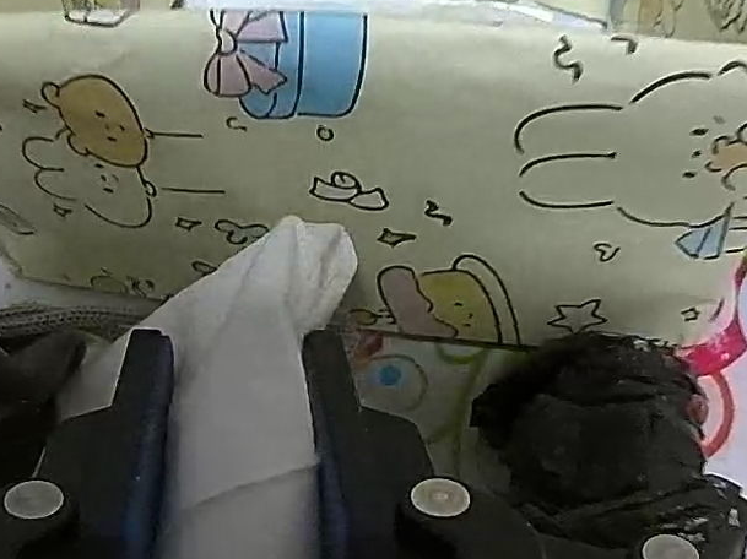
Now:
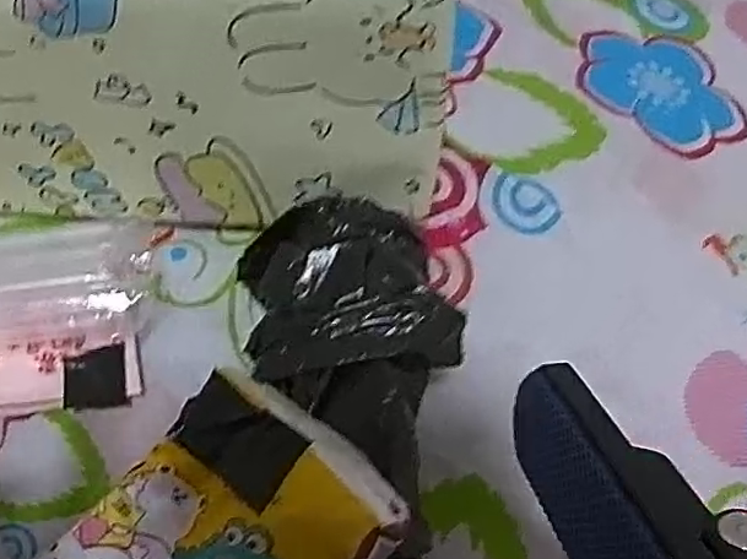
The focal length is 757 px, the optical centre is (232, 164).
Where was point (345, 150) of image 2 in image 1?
[625, 274]
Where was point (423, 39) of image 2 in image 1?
out of view
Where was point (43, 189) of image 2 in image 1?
hidden
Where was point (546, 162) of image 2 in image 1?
out of view
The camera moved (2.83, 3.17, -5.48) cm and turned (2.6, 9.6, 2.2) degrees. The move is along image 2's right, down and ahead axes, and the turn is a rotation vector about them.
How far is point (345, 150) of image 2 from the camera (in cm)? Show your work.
Same point in image 1: (625, 274)
Lens distortion: too large to triangulate
Depth ≈ 20.9 cm
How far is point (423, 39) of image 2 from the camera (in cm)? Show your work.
Same point in image 1: out of view, so can't triangulate
Depth ≈ 18.2 cm
